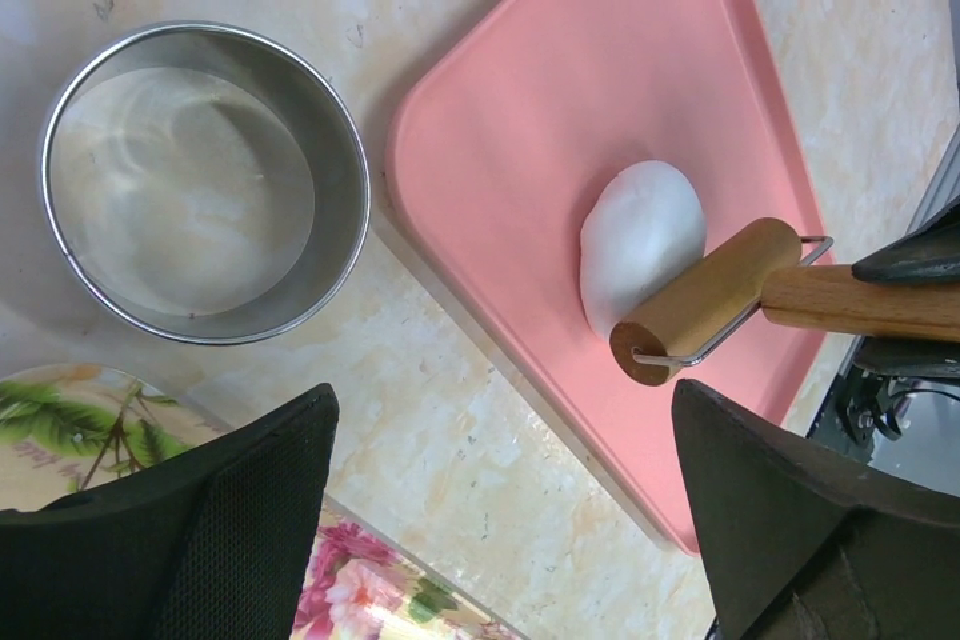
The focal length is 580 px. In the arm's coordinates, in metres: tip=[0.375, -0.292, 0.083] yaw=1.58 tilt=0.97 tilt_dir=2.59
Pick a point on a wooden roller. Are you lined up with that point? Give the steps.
Wooden roller: at (680, 316)
Going straight down, the gripper lands at: (392, 360)
Offset right in the picture ≈ 0.094 m
Offset up in the picture ≈ 0.014 m
Picture right, in the arm's axes = (cos(yaw), sin(yaw)) = (cos(1.58), sin(1.58)) = (-0.009, 1.000)
Picture up, in the arm's axes = (-sin(yaw), cos(yaw)) = (-1.000, -0.009)
Move = offset right × picture right + offset up × picture up = 0.094 × (-0.009, 1.000) + 0.014 × (-1.000, -0.009) = (-0.015, 0.094) m
New position = tip + move = (0.375, -0.292) + (-0.015, 0.094) = (0.360, -0.198) m
Distance to move = √((-0.015)² + 0.094²) = 0.095 m
Lined up (within 0.02 m)? 0.095 ≥ 0.02, so no
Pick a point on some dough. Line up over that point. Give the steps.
Dough: at (646, 226)
Going straight down, the gripper lands at: (392, 360)
Offset right in the picture ≈ 0.092 m
Offset up in the picture ≈ 0.049 m
Picture right, in the arm's axes = (cos(yaw), sin(yaw)) = (cos(1.58), sin(1.58)) = (-0.009, 1.000)
Picture up, in the arm's axes = (-sin(yaw), cos(yaw)) = (-1.000, -0.009)
Move = offset right × picture right + offset up × picture up = 0.092 × (-0.009, 1.000) + 0.049 × (-1.000, -0.009) = (-0.050, 0.092) m
New position = tip + move = (0.375, -0.292) + (-0.050, 0.092) = (0.325, -0.200) m
Distance to move = √((-0.050)² + 0.092²) = 0.105 m
Lined up to begin with (within 0.02 m)? 0.105 ≥ 0.02, so no
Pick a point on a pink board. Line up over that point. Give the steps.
Pink board: at (583, 87)
Going straight down, the gripper lands at: (392, 360)
Offset right in the picture ≈ 0.085 m
Offset up in the picture ≈ 0.106 m
Picture right, in the arm's axes = (cos(yaw), sin(yaw)) = (cos(1.58), sin(1.58)) = (-0.009, 1.000)
Picture up, in the arm's axes = (-sin(yaw), cos(yaw)) = (-1.000, -0.009)
Move = offset right × picture right + offset up × picture up = 0.085 × (-0.009, 1.000) + 0.106 × (-1.000, -0.009) = (-0.107, 0.084) m
New position = tip + move = (0.375, -0.292) + (-0.107, 0.084) = (0.268, -0.208) m
Distance to move = √((-0.107)² + 0.084²) = 0.136 m
Lined up to begin with (within 0.02 m)? 0.136 ≥ 0.02, so no
